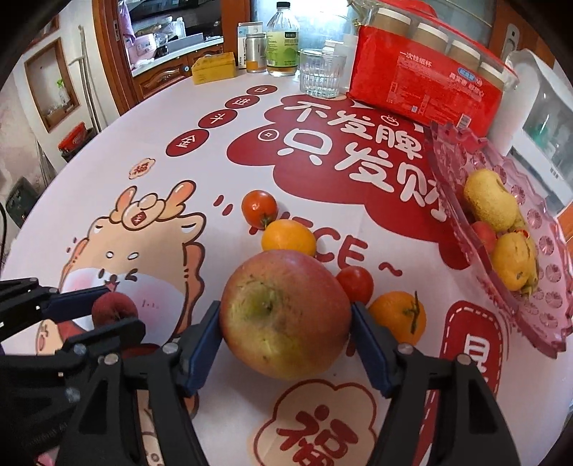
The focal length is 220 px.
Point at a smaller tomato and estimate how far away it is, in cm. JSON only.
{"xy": [354, 284], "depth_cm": 12.6}
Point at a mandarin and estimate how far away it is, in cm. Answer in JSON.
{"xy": [398, 317], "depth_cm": 10.4}
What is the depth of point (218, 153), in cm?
22.0
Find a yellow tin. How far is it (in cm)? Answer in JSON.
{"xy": [213, 68], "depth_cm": 35.1}
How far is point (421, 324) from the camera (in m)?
0.10
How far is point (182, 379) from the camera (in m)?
0.06
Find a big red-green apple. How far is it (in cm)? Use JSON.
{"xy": [284, 315], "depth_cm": 8.3}
